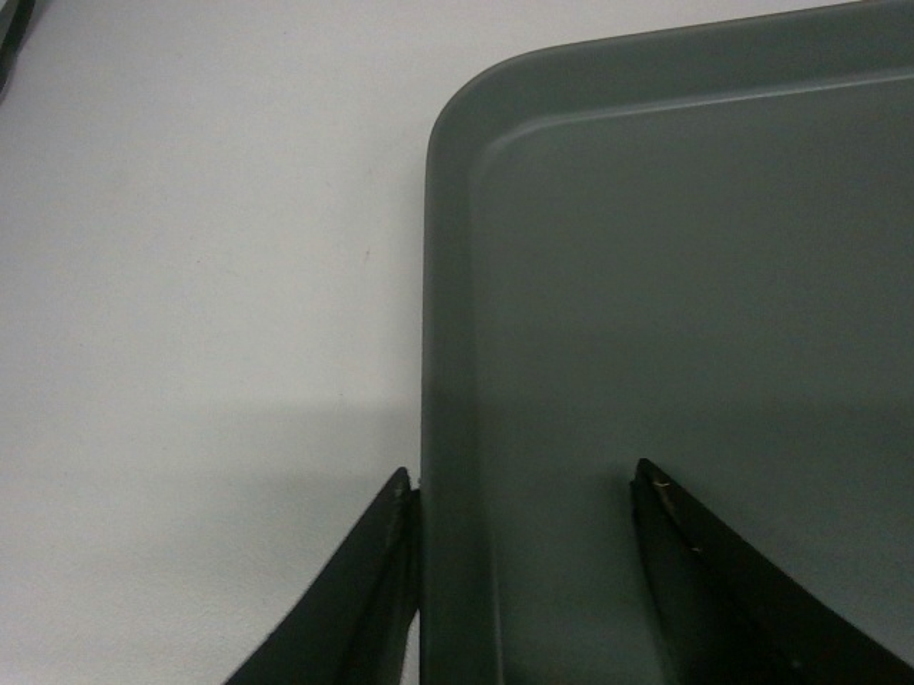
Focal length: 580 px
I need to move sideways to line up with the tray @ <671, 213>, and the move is forty millimetres to the right.
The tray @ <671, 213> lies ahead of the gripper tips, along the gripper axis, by fifty-eight millimetres.
